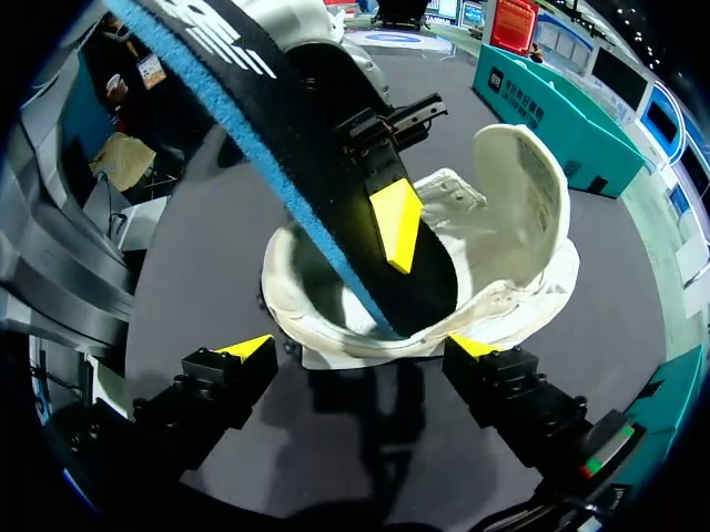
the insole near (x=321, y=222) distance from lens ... 0.066m
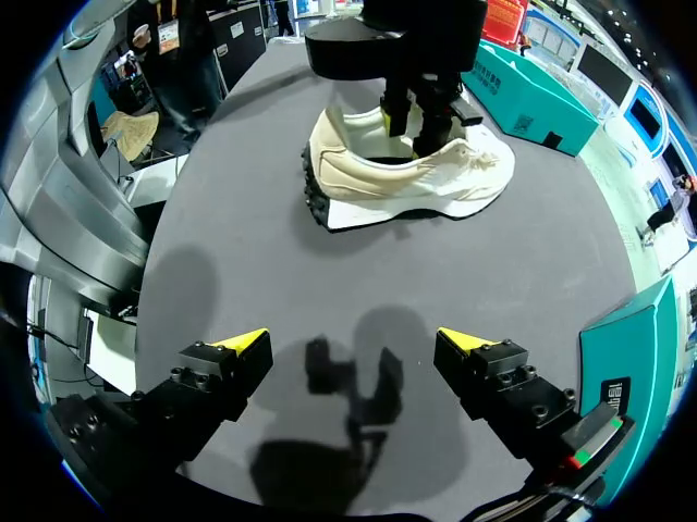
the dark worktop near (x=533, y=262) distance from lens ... 0.240m
